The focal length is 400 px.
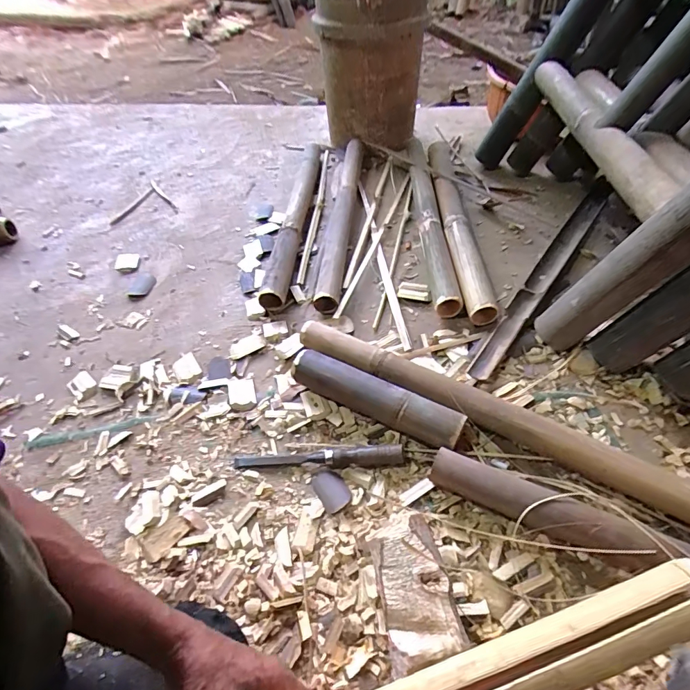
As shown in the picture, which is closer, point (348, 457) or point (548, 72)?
point (348, 457)

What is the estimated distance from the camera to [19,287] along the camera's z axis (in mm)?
863

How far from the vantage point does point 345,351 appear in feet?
2.104

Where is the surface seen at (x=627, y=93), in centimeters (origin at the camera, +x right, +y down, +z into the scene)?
(45.1, -40.3, 64.6)

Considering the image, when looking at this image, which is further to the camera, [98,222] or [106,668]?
[98,222]

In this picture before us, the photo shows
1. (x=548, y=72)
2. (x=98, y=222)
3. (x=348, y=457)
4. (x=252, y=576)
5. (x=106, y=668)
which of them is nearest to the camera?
(x=106, y=668)

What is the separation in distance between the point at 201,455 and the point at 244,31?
263.6cm

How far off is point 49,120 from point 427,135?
122.8 cm

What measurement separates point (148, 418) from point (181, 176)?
78.7cm

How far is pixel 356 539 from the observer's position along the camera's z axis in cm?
50.5

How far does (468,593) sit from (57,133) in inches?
65.59

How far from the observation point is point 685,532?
0.485 m

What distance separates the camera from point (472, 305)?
69.5cm

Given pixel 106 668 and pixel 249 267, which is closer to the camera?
pixel 106 668

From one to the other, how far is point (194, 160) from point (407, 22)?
0.673 metres

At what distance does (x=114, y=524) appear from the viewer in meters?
0.539

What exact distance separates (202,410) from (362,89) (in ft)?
2.836

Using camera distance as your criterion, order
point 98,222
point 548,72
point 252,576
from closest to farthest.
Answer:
1. point 252,576
2. point 548,72
3. point 98,222

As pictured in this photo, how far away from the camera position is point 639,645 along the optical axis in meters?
0.344

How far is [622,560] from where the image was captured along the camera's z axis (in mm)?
431

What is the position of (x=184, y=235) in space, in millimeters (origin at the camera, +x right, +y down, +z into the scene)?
(-380, -260, 960)

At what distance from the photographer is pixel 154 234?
3.167ft

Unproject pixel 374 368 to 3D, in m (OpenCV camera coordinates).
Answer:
(0.046, 0.036, 0.626)
